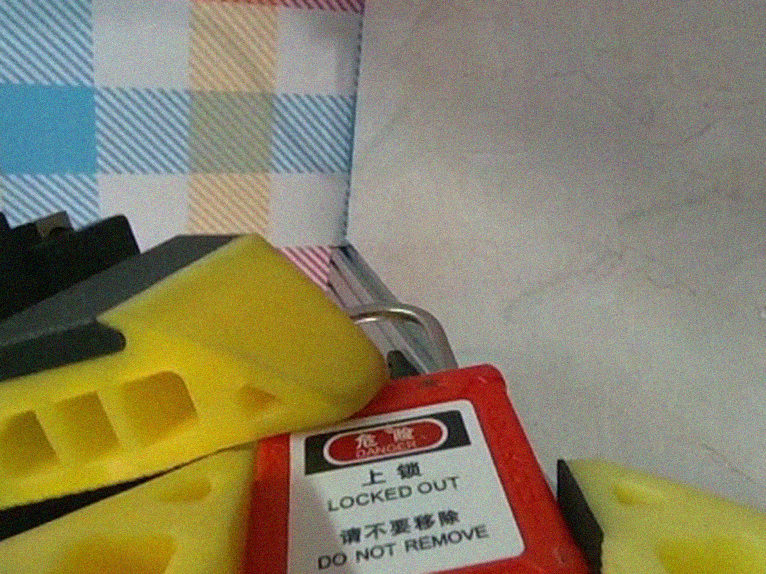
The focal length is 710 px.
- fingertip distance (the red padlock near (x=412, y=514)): 0.4 in
